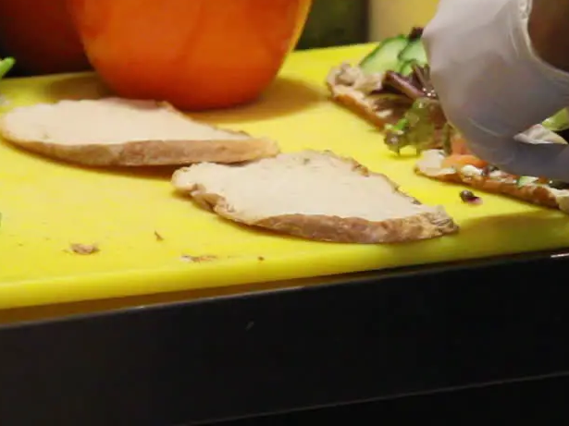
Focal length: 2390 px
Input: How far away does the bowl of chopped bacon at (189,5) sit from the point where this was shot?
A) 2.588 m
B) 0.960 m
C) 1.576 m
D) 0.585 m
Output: C)
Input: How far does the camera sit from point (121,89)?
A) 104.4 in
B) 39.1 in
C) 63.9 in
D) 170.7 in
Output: C)
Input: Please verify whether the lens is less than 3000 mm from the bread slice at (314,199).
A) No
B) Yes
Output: B)
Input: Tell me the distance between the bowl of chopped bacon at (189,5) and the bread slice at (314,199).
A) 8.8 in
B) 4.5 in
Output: A)
